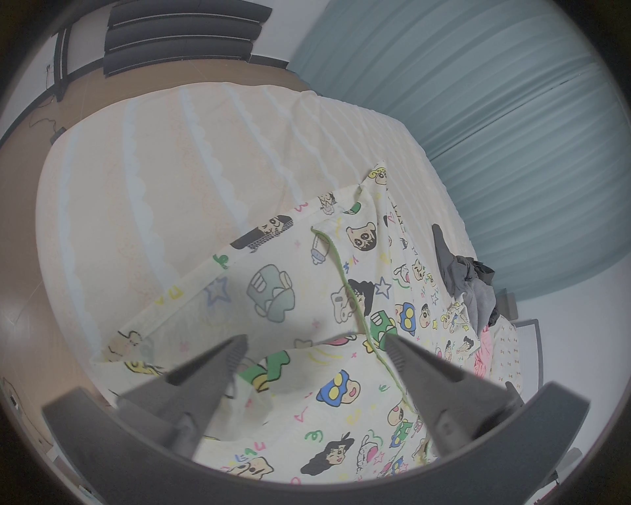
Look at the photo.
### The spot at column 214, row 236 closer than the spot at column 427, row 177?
Yes

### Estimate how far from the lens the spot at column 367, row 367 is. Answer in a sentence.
In this image, the depth of the spot at column 367, row 367 is roughly 16.1cm.

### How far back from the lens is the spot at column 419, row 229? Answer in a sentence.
The spot at column 419, row 229 is at a depth of 38.2cm.

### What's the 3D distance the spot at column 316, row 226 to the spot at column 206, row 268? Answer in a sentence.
A straight line from the spot at column 316, row 226 to the spot at column 206, row 268 would be 12.2cm long.

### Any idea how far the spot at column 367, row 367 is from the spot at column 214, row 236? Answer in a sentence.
The segment joining the spot at column 367, row 367 and the spot at column 214, row 236 has a length of 20.2cm.

